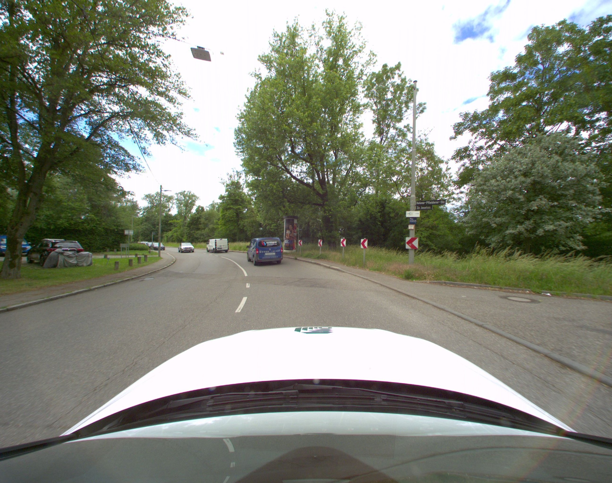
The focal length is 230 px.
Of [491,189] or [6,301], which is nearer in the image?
[6,301]

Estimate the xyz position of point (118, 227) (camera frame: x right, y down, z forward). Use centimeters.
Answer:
(-2377, -150, 2843)

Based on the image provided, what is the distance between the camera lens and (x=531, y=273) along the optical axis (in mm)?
7318

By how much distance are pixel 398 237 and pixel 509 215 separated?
7204 millimetres

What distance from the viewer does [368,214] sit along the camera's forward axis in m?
19.4

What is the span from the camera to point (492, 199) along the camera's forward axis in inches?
455

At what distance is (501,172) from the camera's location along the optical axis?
1124 cm

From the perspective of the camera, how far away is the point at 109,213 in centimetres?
2874

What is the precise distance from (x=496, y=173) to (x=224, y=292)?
13689mm

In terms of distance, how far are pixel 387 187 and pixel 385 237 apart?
424cm

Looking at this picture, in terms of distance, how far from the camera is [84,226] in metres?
25.7

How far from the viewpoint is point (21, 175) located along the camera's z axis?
11573mm

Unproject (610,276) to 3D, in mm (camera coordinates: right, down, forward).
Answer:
(8901, 1072, 6784)

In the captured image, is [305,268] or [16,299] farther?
[305,268]

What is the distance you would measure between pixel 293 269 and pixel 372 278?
5.01 meters

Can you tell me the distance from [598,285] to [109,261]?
26938 millimetres

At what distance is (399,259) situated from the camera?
467 inches

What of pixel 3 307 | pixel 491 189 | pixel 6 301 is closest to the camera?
pixel 3 307

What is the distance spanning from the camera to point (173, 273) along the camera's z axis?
1322 centimetres

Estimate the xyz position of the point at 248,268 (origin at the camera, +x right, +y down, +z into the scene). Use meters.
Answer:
(-3.78, 1.72, 14.02)

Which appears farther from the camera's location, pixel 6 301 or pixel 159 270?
pixel 159 270

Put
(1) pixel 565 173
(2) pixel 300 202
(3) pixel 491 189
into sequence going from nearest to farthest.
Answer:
(1) pixel 565 173, (3) pixel 491 189, (2) pixel 300 202

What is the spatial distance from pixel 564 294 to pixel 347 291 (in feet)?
20.4
